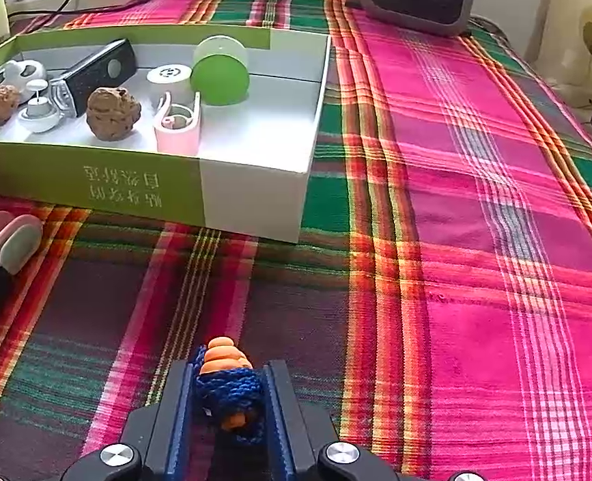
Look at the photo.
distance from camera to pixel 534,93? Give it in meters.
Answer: approx. 0.322 m
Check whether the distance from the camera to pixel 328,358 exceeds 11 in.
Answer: no
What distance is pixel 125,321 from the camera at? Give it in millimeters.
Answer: approx. 136 mm
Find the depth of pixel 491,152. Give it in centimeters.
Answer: approx. 23.6 cm
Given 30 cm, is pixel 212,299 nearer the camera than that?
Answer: yes
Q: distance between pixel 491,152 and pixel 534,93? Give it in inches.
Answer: approx. 6.1 in
